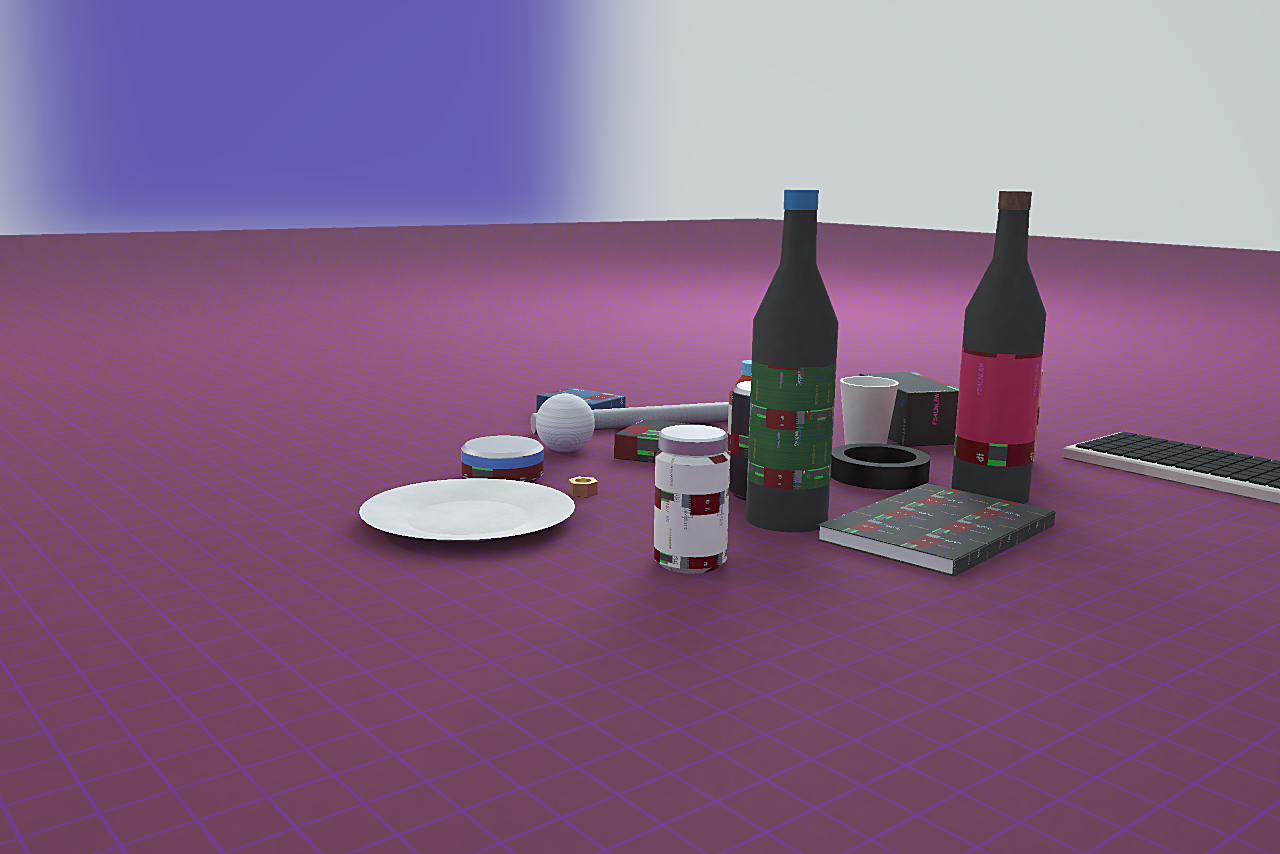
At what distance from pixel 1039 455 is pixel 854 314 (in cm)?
130.2

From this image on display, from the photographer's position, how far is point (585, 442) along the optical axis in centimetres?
130.9

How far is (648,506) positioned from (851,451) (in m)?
0.27

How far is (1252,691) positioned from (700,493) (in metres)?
0.40

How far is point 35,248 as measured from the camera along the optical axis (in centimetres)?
410.6

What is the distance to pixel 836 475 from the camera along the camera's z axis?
4.003 feet

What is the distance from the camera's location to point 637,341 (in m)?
2.16

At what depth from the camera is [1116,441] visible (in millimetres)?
1344

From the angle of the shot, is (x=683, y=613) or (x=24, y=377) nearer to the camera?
(x=683, y=613)

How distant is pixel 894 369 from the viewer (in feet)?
6.25

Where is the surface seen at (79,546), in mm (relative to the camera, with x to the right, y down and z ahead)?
(-471, 100, 978)

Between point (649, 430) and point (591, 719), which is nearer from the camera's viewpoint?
point (591, 719)

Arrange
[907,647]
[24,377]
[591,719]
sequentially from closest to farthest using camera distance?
[591,719]
[907,647]
[24,377]

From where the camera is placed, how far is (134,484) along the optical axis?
116.6 centimetres

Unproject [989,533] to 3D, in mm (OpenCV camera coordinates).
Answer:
(302, 92, 1004)

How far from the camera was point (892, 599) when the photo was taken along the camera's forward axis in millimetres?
887

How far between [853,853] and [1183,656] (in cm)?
35.8
